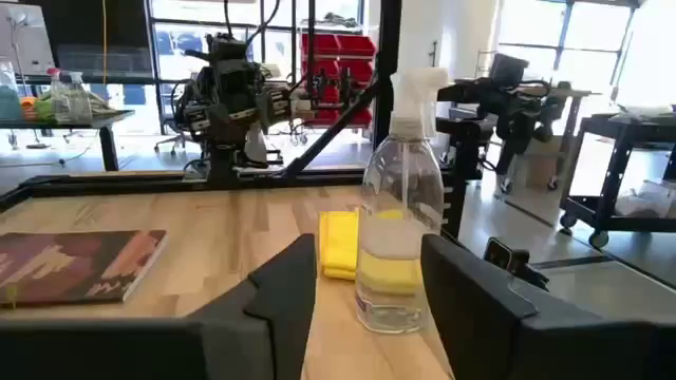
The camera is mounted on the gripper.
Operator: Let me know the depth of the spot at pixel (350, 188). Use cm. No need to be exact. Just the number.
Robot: 72
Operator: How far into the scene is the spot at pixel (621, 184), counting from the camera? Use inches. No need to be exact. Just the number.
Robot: 88
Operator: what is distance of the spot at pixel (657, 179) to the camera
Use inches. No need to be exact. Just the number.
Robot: 88
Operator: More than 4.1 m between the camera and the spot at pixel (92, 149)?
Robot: No.
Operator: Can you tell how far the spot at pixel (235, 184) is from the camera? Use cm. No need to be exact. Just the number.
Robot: 72
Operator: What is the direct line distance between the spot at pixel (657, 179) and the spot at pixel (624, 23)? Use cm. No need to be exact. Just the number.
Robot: 302
